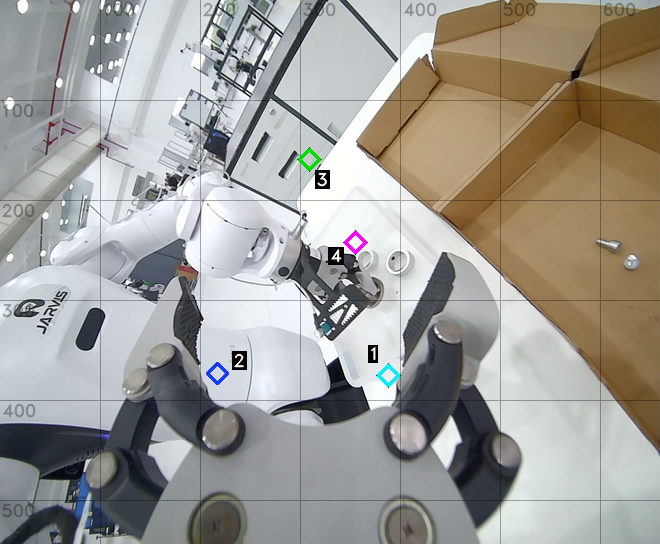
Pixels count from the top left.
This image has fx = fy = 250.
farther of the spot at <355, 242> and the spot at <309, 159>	the spot at <309, 159>
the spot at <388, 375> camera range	15.6in
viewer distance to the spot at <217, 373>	17.3in
